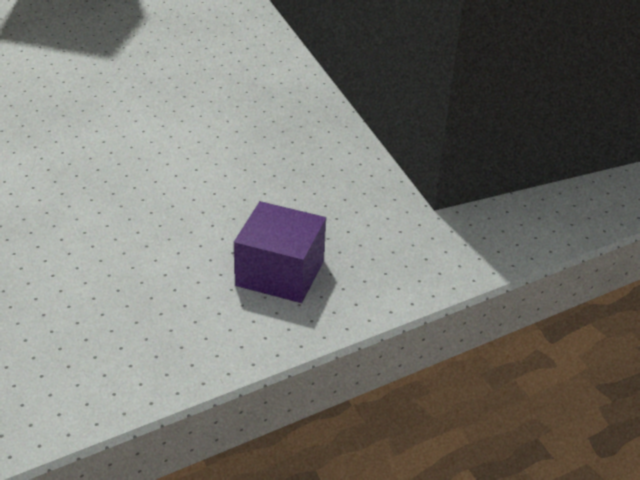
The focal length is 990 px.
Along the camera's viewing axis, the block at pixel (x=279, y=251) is 36 centimetres out.
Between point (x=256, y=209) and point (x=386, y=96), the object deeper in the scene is point (x=386, y=96).
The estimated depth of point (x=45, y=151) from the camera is 44 centimetres.
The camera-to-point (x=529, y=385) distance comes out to 120 centimetres.
